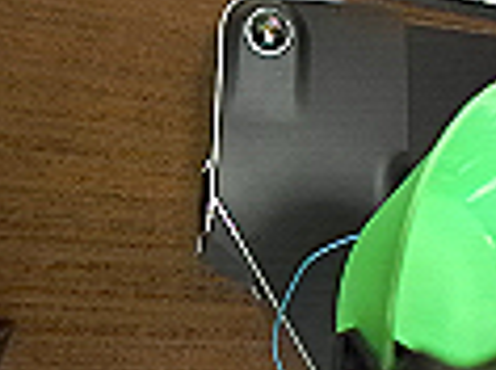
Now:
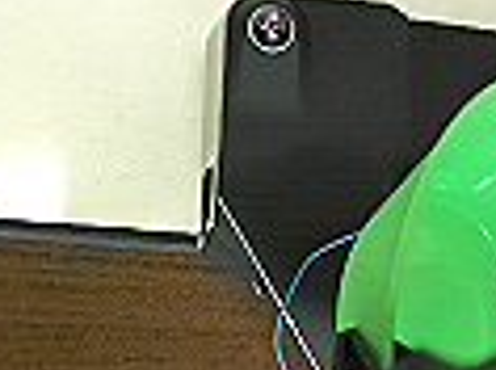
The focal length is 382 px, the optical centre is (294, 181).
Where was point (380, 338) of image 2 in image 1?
on the gripper
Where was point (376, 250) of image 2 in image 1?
on the gripper
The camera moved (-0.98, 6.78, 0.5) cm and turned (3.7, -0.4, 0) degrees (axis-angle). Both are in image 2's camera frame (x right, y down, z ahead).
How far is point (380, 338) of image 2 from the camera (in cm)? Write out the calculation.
In image 1: it moves with the camera, so can't triangulate
Estimated depth ~ 16.0 cm
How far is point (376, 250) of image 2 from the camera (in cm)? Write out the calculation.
In image 1: it moves with the camera, so can't triangulate
Estimated depth ~ 18.7 cm
